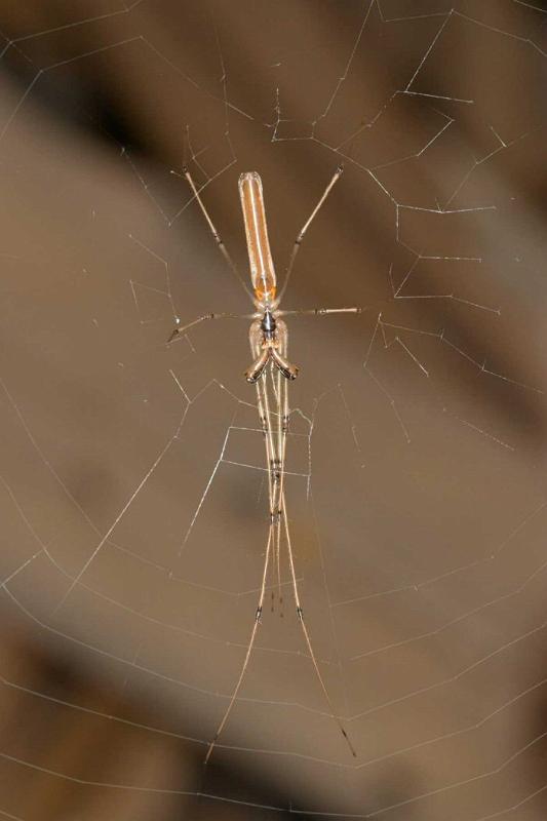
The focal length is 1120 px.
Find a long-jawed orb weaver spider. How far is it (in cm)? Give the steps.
Position in the image: (267, 396)
Opposite edges: (255, 174), (353, 753)
Size in the image = sqrt((353 - 255)^2 + (753 - 174)^2) = 587 px
True size: about 3.3 cm
Distance from the camera = focal length * true size / size in the image = 1120 * 3.3 / 587 = 6.3 cm
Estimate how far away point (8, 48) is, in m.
0.056
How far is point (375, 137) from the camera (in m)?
0.062
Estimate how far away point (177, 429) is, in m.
0.068
